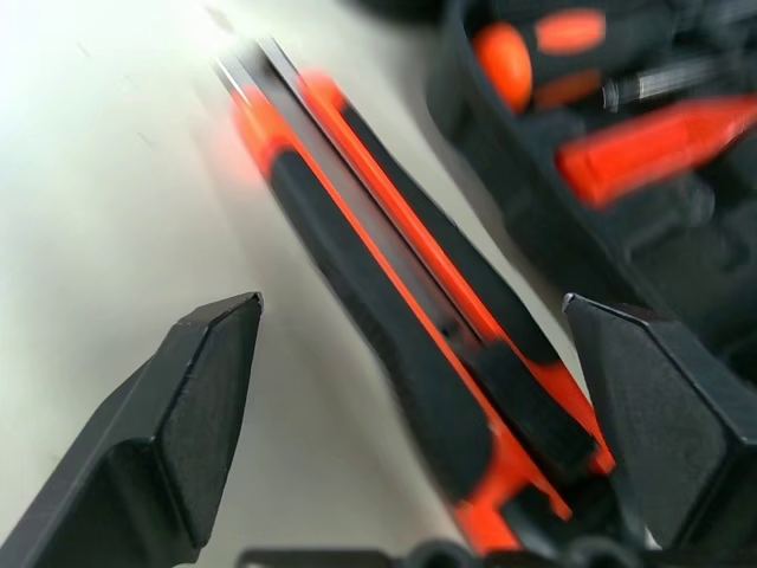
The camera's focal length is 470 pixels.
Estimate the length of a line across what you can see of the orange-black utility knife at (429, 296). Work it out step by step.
Real size: about 3.4 cm
Edges: (363, 334), (487, 264)
Size in the image = sqrt((487 - 363)^2 + (334 - 264)^2) = 142 px
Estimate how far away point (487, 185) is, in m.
0.127
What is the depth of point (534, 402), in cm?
9.7
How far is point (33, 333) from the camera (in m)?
0.094
